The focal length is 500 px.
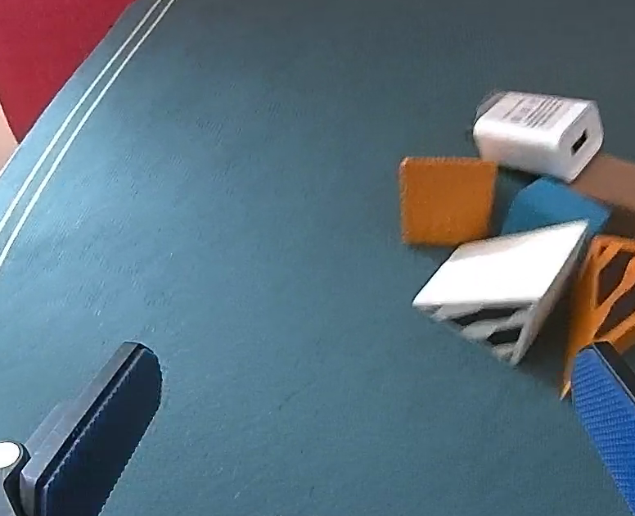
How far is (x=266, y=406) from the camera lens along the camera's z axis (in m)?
0.152

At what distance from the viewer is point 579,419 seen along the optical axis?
0.424 ft

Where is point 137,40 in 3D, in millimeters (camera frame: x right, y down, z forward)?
(-137, -156, 335)

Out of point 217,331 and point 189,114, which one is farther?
point 189,114

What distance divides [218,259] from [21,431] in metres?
0.103

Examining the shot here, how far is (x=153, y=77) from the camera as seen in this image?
0.293m

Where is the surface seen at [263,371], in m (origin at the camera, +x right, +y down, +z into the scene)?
(-0.018, 0.036, 0.160)

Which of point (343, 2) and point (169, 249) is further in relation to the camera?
point (343, 2)

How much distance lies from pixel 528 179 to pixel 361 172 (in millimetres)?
69

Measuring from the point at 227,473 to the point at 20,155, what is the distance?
0.234m

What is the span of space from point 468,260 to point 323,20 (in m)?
0.218

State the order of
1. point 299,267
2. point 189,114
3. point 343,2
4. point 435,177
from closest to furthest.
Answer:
point 435,177 < point 299,267 < point 189,114 < point 343,2

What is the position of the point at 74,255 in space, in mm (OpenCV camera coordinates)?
(-108, 2, 207)

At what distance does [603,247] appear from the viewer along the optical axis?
12.9 cm

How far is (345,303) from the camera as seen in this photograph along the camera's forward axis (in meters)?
0.171

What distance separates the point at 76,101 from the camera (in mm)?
294

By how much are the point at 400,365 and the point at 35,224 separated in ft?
0.615

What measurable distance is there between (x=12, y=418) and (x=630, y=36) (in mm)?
376

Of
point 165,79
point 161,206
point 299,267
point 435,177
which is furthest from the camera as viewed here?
point 165,79

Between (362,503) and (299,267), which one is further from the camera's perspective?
(299,267)

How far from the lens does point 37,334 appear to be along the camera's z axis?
0.183 metres

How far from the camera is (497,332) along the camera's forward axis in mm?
138

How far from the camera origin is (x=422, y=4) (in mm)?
301
